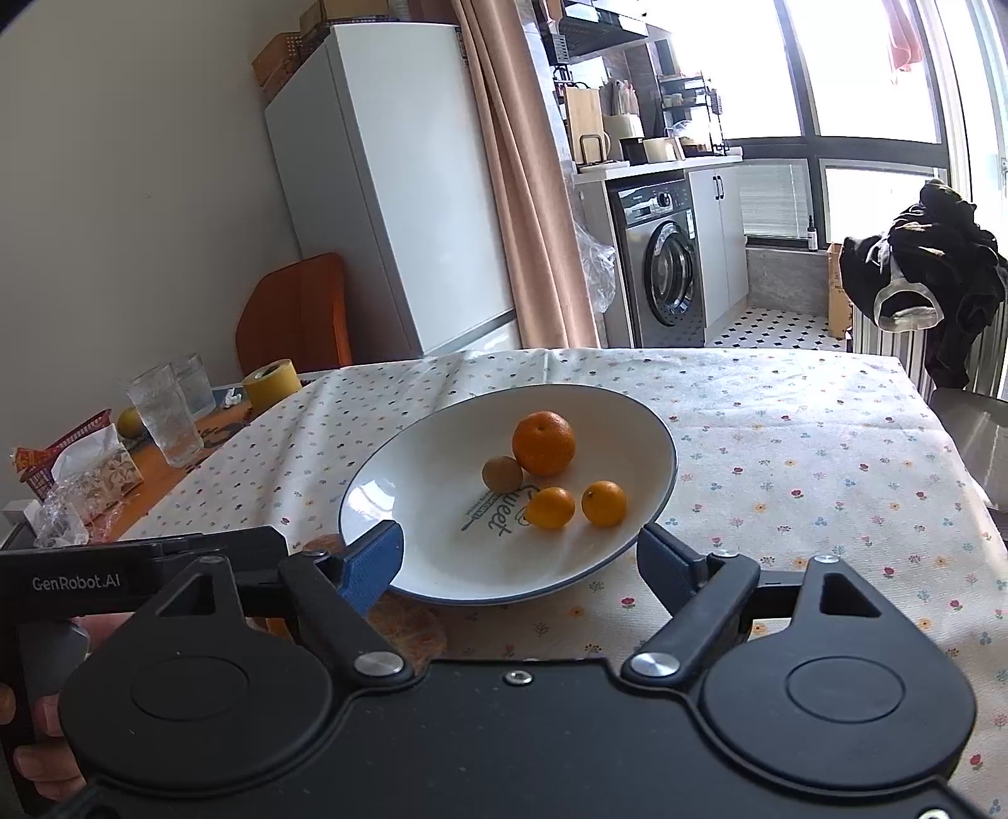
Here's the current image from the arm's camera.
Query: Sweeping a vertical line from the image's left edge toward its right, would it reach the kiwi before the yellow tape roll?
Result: no
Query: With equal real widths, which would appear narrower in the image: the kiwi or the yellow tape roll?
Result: the yellow tape roll
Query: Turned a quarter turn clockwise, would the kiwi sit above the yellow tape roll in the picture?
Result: no
